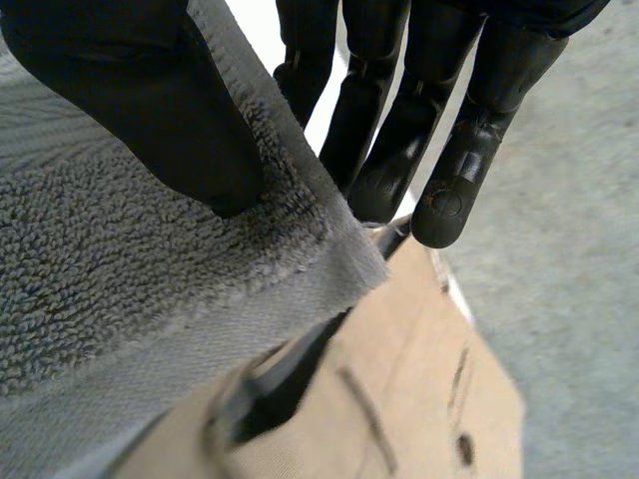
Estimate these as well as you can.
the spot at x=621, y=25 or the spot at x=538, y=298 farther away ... the spot at x=538, y=298
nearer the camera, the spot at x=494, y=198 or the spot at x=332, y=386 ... the spot at x=332, y=386
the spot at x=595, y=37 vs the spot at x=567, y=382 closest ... the spot at x=595, y=37
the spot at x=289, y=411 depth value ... 5.7 inches
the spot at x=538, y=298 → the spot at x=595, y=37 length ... 12.2 inches
